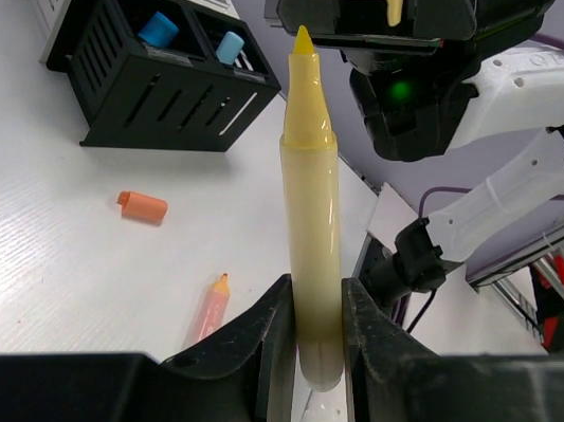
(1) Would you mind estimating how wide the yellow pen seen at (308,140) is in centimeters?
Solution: 1.3cm.
